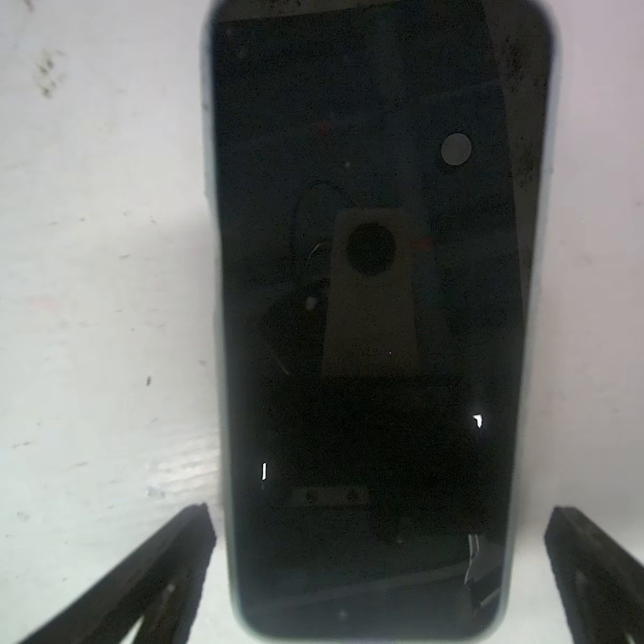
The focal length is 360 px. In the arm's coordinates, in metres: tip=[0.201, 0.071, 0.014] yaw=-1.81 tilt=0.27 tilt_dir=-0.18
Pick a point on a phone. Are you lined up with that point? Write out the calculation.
Phone: pixel (381, 108)
Spot straight below the gripper: (372, 525)
Error right in the image ≈ 0.003 m
Error up in the image ≈ 0.096 m
Image right, in the arm's axes = (cos(yaw), sin(yaw)) = (cos(-1.81), sin(-1.81)) = (-0.237, -0.972)
Image up, in the arm's axes = (-sin(yaw), cos(yaw)) = (0.972, -0.237)
Move = error right · image right + error up · image up = 0.003 · (-0.237, -0.972) + 0.096 · (0.972, -0.237) = (0.093, -0.026) m
Goal = tip + move = (0.201, 0.071) + (0.093, -0.026) = (0.294, 0.045) m
Length of the move = √(0.093² + (-0.026)²) = 0.097 m
Lined up (within 0.02 m)? 0.097 ≥ 0.02, so no
